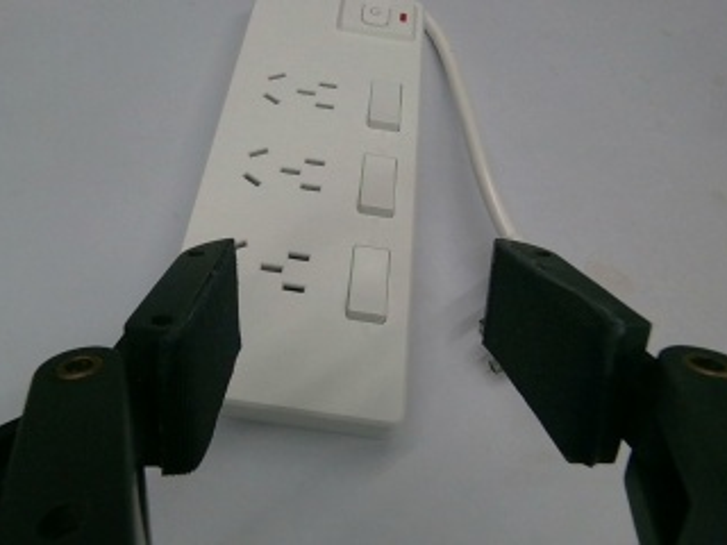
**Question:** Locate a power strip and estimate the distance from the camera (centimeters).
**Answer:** x=316, y=228, 19 cm

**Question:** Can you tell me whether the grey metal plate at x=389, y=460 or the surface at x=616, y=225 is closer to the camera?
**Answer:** The camera can't see the grey metal plate from here.

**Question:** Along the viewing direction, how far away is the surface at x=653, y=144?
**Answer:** Estimated at 26 cm.

